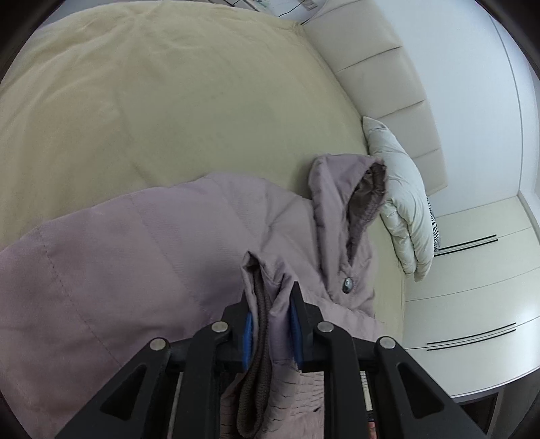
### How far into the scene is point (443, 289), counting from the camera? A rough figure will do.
157 cm

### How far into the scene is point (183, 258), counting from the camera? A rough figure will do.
12 cm

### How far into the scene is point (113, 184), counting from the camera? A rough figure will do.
12 cm

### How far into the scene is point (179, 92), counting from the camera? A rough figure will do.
18 cm

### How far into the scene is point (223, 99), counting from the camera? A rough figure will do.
23 cm

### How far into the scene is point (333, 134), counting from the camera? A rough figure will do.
60 cm

